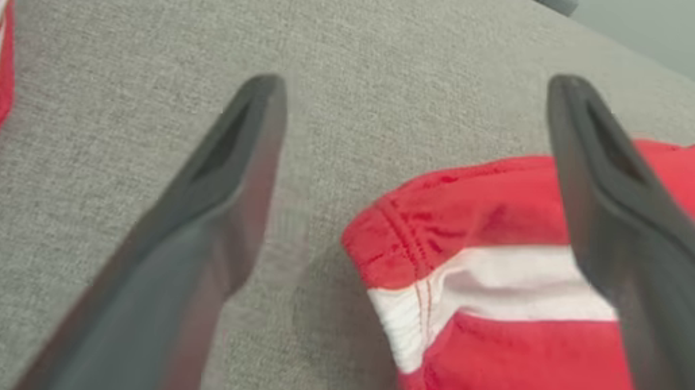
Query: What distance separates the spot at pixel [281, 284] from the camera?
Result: It's 0.211 meters away.
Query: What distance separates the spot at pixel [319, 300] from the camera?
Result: It's 0.215 meters away.
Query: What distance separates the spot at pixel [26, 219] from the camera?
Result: It's 0.188 meters away.
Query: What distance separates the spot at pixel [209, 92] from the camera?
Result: It's 0.237 meters away.
